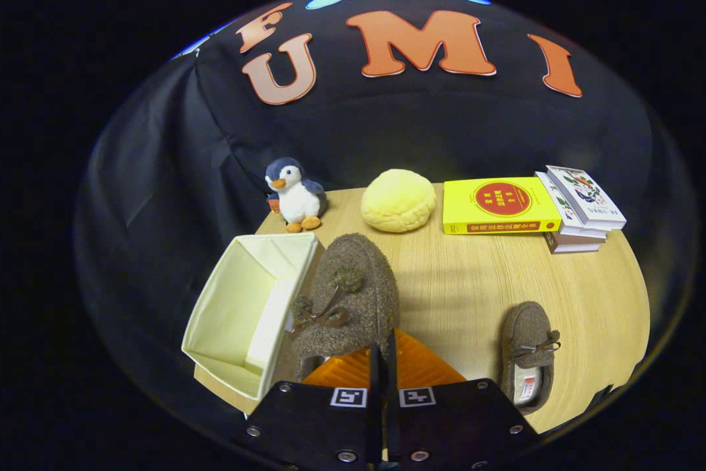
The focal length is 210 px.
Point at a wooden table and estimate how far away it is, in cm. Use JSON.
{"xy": [470, 281], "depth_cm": 37.6}
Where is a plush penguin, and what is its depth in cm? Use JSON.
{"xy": [293, 195], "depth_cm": 51.0}
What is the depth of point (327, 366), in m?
0.09
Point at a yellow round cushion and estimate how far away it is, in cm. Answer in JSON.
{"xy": [398, 199], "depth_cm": 42.5}
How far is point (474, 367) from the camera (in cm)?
26.2
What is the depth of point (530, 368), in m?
0.19
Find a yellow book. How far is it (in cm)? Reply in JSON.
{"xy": [499, 205], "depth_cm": 42.4}
